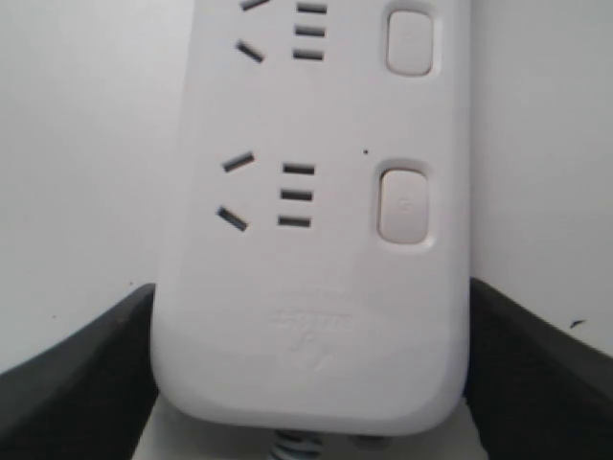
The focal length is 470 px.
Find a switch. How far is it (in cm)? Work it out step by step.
Position in the image: (403, 205)
Edges: (402, 242), (406, 170)
Apparent size = sqrt((406 - 402)^2 + (242 - 170)^2) = 72 px
Actual size: about 1.7 cm
Distance from the camera = focal length * actual size / apparent size = 470 * 1.7 / 72 = 11.1 cm
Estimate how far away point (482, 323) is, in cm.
10.7
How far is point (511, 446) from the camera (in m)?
0.10
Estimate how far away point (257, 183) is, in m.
0.11
